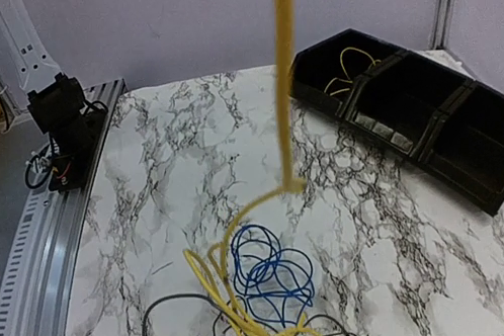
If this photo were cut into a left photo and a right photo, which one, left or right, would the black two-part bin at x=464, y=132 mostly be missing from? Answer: Left.
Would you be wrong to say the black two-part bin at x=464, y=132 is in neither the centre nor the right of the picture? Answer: Yes.
